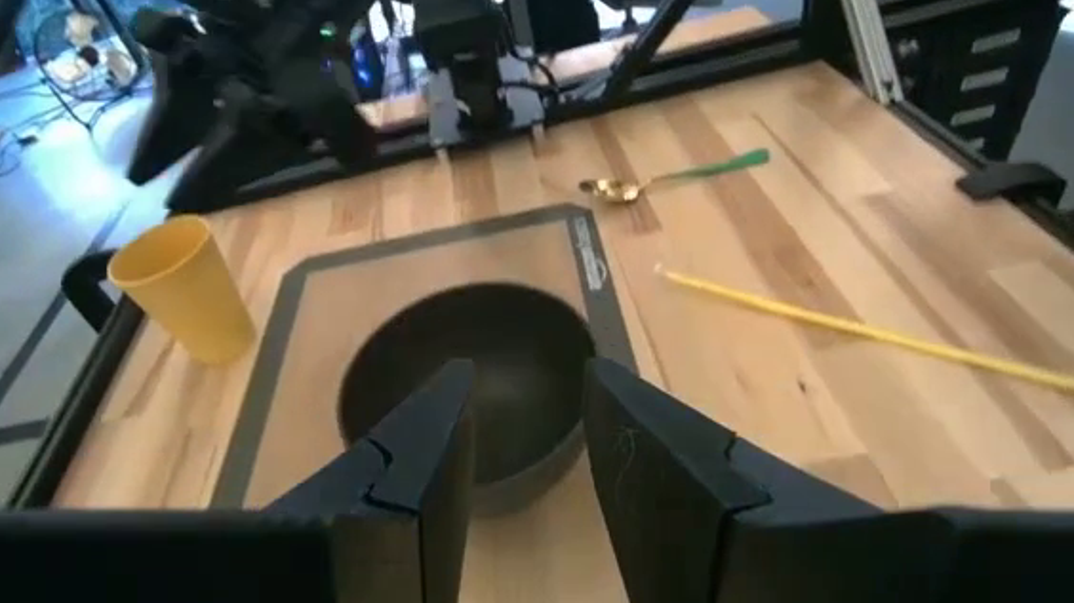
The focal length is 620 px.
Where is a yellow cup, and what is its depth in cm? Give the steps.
Position in the image: (170, 269)
Opposite edges: (141, 234), (250, 343)
Size in pixels = √((250 − 141)² + (343 − 234)²) = 154 px
True size ≈ 12.3 cm
Distance = focal length × true size ÷ size in pixels = 620 × 12.3 ÷ 154 = 49.5 cm
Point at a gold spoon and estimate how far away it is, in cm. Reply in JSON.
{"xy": [614, 191], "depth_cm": 56.5}
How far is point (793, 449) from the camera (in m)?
0.349
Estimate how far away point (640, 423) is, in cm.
7.9
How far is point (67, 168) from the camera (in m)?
3.304
